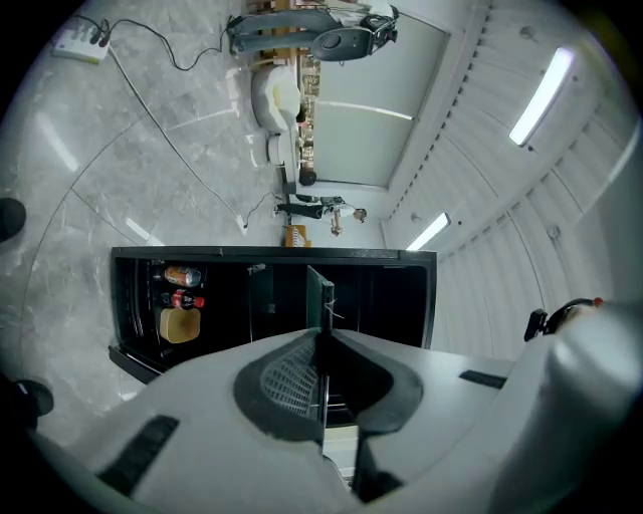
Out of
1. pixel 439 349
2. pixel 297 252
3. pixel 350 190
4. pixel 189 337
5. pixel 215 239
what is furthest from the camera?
pixel 350 190

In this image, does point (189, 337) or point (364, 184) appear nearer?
point (189, 337)

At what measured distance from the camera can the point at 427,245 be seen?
2.523m

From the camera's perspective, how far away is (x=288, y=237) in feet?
10.436

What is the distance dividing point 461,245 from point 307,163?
10.690ft

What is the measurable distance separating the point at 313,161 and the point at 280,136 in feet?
3.999

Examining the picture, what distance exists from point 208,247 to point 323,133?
3.159 metres

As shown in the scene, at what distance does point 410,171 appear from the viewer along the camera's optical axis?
2.733m

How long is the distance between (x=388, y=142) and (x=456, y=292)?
9.769ft

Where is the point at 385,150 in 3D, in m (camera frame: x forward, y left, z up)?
(2.618, -1.316, 2.192)

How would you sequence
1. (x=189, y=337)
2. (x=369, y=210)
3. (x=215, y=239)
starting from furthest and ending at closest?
(x=369, y=210) > (x=215, y=239) > (x=189, y=337)

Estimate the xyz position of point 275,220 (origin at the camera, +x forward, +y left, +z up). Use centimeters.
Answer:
(272.1, 84.5, 67.1)

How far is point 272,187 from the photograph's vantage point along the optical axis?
7.955 ft

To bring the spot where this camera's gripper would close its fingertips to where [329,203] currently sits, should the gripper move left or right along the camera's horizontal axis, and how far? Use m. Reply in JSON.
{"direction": "right", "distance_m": 0.127}

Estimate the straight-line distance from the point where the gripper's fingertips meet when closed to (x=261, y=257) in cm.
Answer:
23.0

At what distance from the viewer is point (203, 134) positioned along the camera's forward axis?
0.679 m

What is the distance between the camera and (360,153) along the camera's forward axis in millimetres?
2747

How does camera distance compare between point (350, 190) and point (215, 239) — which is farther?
point (350, 190)

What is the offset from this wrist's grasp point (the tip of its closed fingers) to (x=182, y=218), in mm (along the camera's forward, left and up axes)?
(550, 781, 266)

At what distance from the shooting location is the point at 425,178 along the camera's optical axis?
2455mm

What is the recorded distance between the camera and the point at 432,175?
2.249 metres

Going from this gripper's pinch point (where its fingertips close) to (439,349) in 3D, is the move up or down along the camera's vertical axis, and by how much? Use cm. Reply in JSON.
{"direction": "down", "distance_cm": 154.6}

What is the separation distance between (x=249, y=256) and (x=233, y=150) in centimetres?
139.9

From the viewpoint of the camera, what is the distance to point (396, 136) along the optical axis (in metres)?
2.312

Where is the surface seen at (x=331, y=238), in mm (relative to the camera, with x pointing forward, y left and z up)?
(3799, -246, 453)

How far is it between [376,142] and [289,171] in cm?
183.8
